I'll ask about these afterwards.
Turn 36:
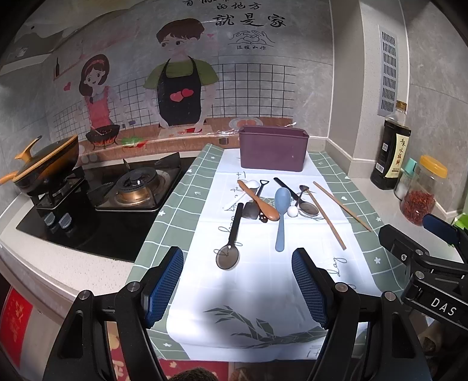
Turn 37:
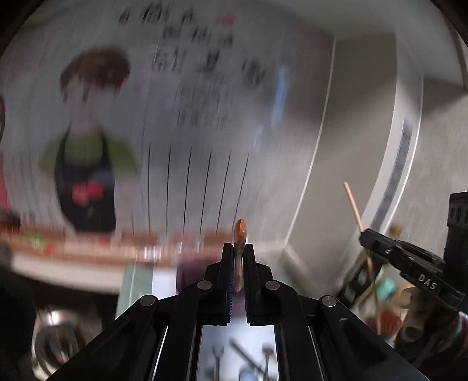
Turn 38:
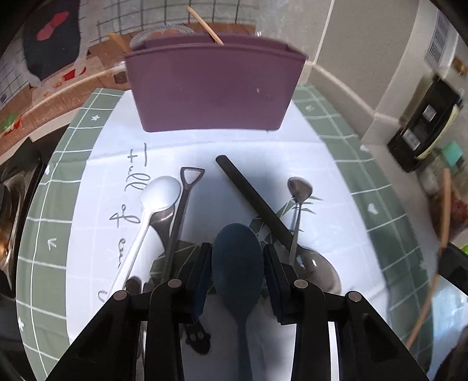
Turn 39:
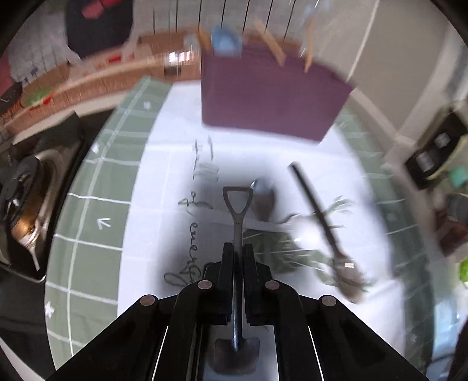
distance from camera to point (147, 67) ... 0.266 m
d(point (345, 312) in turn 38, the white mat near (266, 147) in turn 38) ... 0.180 m
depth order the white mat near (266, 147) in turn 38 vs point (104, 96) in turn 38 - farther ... point (104, 96) in turn 38
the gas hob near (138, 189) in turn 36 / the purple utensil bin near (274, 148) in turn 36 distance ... 0.361 m
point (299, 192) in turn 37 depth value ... 0.481 m
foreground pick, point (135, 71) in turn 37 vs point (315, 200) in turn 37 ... point (135, 71) in turn 37
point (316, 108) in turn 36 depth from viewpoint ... 0.573 m
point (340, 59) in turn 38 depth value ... 0.243 m
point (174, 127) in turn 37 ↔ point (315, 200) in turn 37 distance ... 0.373 m
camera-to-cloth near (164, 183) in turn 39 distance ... 0.177 m
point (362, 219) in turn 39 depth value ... 0.181 m
